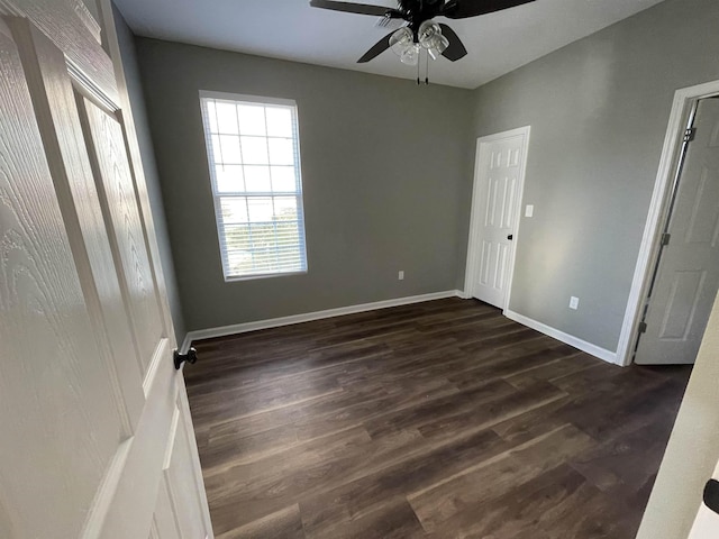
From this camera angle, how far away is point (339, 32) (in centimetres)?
226

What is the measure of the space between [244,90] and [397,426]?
308cm

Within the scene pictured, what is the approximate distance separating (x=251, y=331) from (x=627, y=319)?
3510 mm

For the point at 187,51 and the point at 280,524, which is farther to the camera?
the point at 187,51

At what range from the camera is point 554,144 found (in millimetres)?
2686

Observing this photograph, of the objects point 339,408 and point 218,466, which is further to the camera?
point 339,408

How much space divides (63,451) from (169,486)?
0.54m

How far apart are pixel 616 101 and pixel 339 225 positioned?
8.61 feet

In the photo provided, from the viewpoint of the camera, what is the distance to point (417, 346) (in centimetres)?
273

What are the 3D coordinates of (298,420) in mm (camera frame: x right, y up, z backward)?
(-402, -992, -1829)

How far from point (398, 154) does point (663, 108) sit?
218 cm

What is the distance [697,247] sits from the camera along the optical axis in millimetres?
2113

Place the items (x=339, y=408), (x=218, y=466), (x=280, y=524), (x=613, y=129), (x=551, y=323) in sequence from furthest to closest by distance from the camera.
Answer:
1. (x=551, y=323)
2. (x=613, y=129)
3. (x=339, y=408)
4. (x=218, y=466)
5. (x=280, y=524)

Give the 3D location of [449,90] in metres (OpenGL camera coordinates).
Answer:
(1.10, 2.18, -3.39)

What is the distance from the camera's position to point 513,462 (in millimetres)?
1533

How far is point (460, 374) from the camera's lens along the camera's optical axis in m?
2.29

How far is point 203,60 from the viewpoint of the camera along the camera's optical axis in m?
2.43

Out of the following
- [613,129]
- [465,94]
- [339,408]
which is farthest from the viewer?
[465,94]

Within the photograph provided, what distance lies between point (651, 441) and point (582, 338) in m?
1.12

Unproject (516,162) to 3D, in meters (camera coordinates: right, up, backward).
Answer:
(1.76, 1.21, -3.14)

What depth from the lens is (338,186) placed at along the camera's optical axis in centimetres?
311

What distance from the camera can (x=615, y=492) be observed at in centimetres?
138
